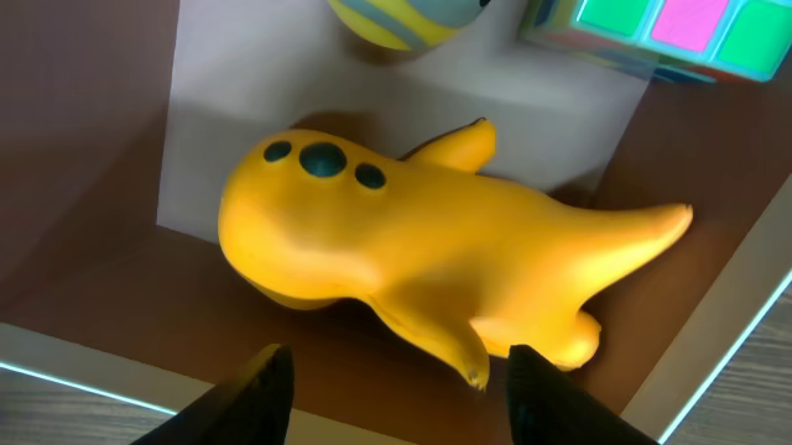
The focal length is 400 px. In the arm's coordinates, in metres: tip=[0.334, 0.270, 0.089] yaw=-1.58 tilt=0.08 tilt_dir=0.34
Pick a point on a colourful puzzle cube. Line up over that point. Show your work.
Colourful puzzle cube: at (675, 41)
Going straight down, the gripper lands at: (395, 301)
Gap right in the picture ≈ 0.070 m
Gap up in the picture ≈ 0.074 m
Picture right, in the arm's axes = (cos(yaw), sin(yaw)) = (cos(-1.58), sin(-1.58)) = (-0.009, -1.000)
Picture up, in the arm's axes = (-sin(yaw), cos(yaw)) = (1.000, -0.009)
Move = gap right * picture right + gap up * picture up = 0.070 * (-0.009, -1.000) + 0.074 * (1.000, -0.009) = (0.073, -0.071) m
New position = tip + move = (0.334, 0.270) + (0.073, -0.071) = (0.407, 0.199) m
Length of the move = sqrt(0.073^2 + (-0.071)^2) = 0.102 m
Lined up to begin with (within 0.02 m)? 0.102 >= 0.02, so no
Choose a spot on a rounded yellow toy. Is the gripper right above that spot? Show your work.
Rounded yellow toy: at (477, 261)
Going straight down, the gripper lands at: (395, 301)
Gap right in the picture ≈ 0.025 m
Gap up in the picture ≈ 0.011 m
Picture right, in the arm's axes = (cos(yaw), sin(yaw)) = (cos(-1.58), sin(-1.58)) = (-0.009, -1.000)
Picture up, in the arm's axes = (-sin(yaw), cos(yaw)) = (1.000, -0.009)
Move = gap right * picture right + gap up * picture up = 0.025 * (-0.009, -1.000) + 0.011 * (1.000, -0.009) = (0.011, -0.025) m
New position = tip + move = (0.334, 0.270) + (0.011, -0.025) = (0.345, 0.245) m
Length of the move = sqrt(0.011^2 + (-0.025)^2) = 0.027 m
Lined up (within 0.02 m)? 0.027 >= 0.02, so no
